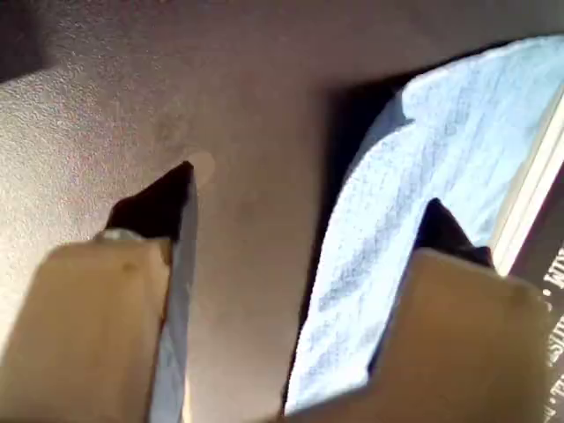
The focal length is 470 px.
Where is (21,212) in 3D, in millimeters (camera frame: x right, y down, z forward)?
(-47, -1, 91)

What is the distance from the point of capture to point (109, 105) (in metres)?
0.091

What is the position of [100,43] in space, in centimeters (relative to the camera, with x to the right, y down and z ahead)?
(-2.9, -3.2, 8.4)

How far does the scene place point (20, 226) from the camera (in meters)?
0.092

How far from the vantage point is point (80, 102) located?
87 mm

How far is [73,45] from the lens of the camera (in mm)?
81

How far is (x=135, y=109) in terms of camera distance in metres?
0.096

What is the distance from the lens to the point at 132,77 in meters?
0.092

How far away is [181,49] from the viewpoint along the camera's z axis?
0.096m

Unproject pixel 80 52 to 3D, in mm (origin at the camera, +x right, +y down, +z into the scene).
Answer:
(-32, -30, 83)

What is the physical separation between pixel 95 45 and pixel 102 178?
27 millimetres

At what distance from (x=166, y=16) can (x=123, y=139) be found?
0.026 meters

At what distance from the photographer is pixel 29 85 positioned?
80mm

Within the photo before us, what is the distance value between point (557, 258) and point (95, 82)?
0.708 m

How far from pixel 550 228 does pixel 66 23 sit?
0.686 meters

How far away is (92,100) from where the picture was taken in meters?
0.089
